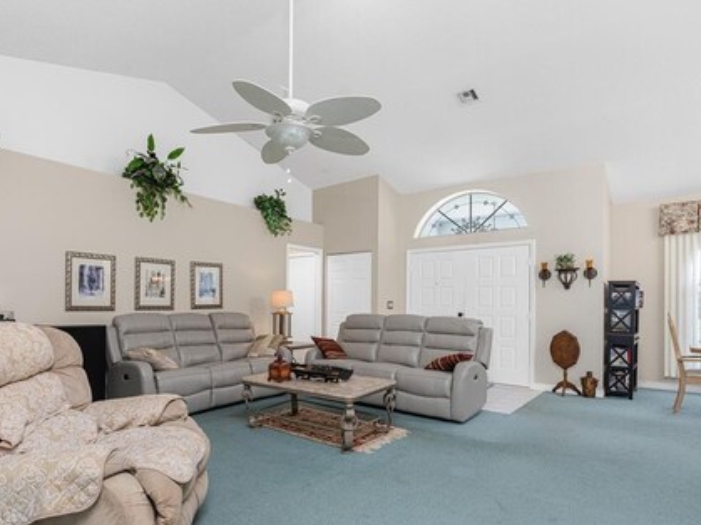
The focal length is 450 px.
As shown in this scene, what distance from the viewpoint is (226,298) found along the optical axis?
593 centimetres

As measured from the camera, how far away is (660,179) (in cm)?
597

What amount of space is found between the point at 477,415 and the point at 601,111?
3.29 meters

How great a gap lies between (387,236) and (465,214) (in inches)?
46.4

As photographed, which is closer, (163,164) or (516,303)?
(163,164)

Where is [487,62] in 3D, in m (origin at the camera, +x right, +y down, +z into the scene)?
(1.23, -1.82, 4.47)

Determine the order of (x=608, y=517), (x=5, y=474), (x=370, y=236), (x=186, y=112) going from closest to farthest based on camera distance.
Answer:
(x=5, y=474)
(x=608, y=517)
(x=186, y=112)
(x=370, y=236)

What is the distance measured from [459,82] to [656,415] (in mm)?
3890

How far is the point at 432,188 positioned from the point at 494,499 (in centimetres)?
512

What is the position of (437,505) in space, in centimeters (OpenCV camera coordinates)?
(47, 135, 244)

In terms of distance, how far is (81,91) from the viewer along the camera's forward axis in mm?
4544

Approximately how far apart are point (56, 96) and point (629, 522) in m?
5.60

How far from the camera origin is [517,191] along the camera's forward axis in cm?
642

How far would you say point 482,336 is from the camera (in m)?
4.76

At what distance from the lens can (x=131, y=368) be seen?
402 cm

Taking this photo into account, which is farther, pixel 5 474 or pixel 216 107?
pixel 216 107

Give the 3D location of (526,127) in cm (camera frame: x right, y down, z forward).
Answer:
(191, -146, 535)

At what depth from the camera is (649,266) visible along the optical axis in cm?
641

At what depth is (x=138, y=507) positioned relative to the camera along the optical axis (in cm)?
152

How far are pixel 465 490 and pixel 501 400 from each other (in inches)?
111

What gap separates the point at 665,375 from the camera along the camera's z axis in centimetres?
617

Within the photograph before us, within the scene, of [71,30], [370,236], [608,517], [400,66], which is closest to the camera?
[608,517]

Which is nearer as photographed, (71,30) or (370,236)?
(71,30)
